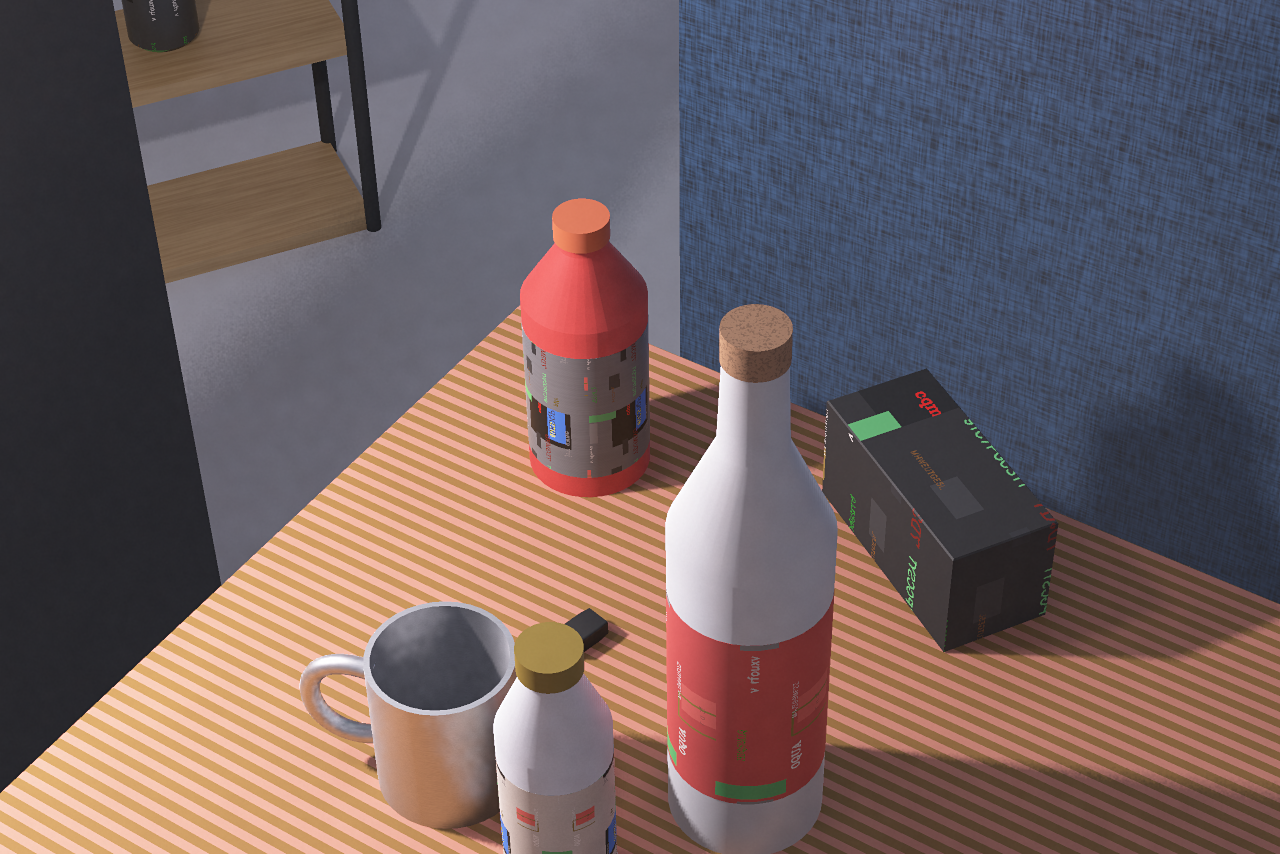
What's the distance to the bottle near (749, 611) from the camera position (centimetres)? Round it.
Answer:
Roughly 106 centimetres from the viewpoint.
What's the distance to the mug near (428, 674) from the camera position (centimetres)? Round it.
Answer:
Roughly 122 centimetres from the viewpoint.
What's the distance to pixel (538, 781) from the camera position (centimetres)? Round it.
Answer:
Roughly 108 centimetres from the viewpoint.
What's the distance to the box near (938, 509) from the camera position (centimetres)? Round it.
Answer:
Roughly 125 centimetres from the viewpoint.
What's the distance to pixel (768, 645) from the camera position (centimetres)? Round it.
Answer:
Roughly 108 centimetres from the viewpoint.
